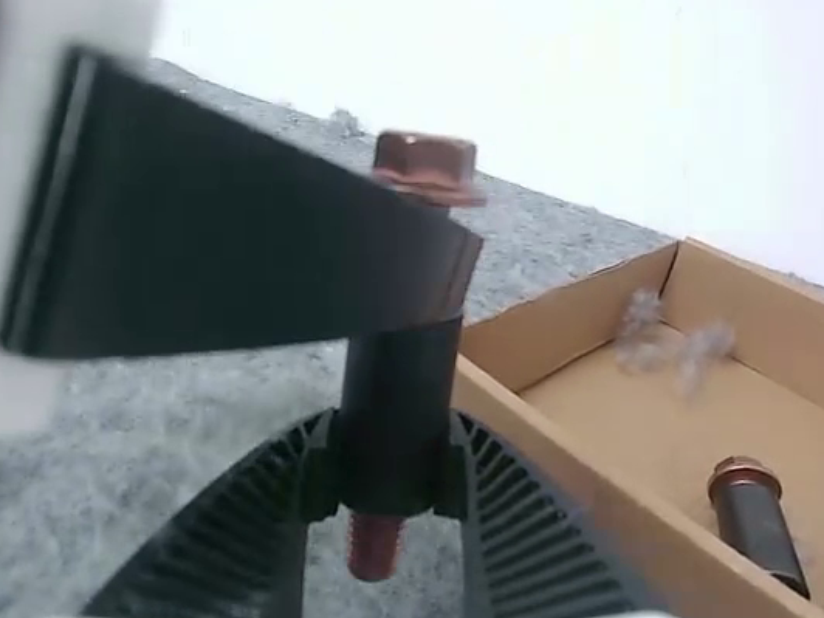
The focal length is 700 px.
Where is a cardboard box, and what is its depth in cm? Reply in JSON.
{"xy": [815, 394], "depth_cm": 27.8}
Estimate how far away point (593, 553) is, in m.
0.091
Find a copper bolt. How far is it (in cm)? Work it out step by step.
Pixel: (429, 166)
Edges: (374, 163), (474, 174)
Span in the image = sqrt((474 - 374)**2 + (174 - 163)**2) = 101 px
Real span ~ 1.6 cm
Depth = focal length * real span / span in the image = 700 * 1.6 / 101 = 11.1 cm
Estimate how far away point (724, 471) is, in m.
0.217
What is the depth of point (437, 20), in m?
0.465
